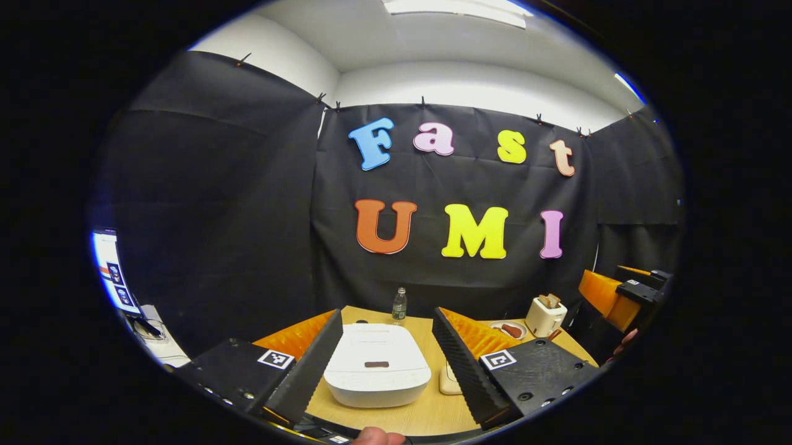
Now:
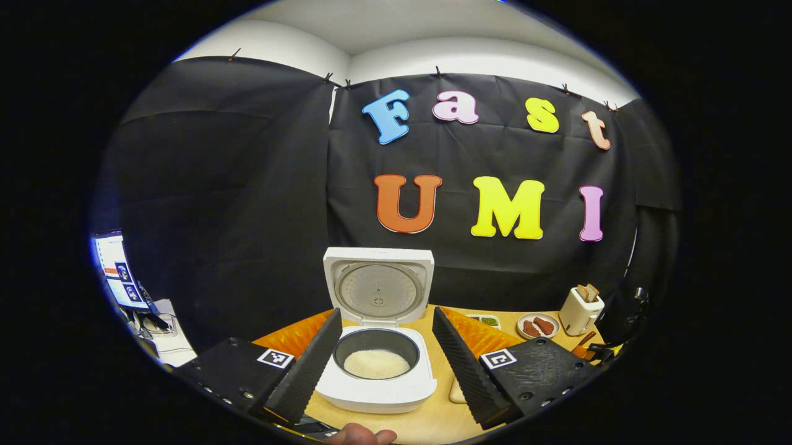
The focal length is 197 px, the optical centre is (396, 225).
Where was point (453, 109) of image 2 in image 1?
[432, 140]
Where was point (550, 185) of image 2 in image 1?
[514, 211]
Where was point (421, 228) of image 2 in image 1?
[396, 250]
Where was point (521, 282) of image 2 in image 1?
[488, 295]
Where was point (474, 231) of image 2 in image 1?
[444, 252]
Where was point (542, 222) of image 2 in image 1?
[505, 243]
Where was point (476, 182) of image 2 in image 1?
[447, 208]
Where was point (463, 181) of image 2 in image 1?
[436, 208]
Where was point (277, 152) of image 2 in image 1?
[268, 169]
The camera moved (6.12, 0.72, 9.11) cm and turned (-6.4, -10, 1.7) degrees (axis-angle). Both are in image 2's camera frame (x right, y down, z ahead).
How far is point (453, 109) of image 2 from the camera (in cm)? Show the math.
Same point in image 1: (432, 140)
Lens distortion: too large to triangulate
Depth by eye ≈ 75.6 cm
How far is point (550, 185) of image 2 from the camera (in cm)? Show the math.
Same point in image 1: (514, 211)
Lens distortion: too large to triangulate
Depth by eye ≈ 65.5 cm
